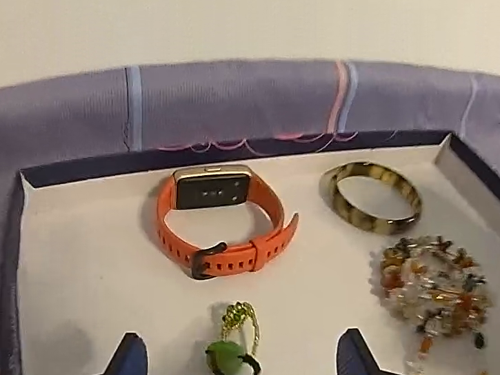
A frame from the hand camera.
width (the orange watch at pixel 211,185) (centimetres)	6.8
